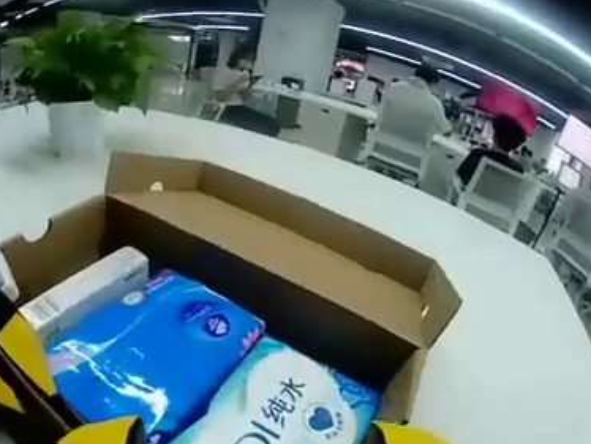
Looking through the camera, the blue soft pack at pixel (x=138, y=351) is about 165 mm away.
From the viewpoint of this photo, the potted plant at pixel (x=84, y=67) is 481 mm away.
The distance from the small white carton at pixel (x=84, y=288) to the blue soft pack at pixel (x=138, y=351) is 66 mm.
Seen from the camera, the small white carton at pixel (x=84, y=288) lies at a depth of 189 mm.
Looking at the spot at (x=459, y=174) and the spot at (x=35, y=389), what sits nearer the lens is the spot at (x=35, y=389).
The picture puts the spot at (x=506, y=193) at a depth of 1946 mm.
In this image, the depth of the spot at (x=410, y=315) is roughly 243 mm.
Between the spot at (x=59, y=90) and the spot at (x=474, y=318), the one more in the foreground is the spot at (x=474, y=318).
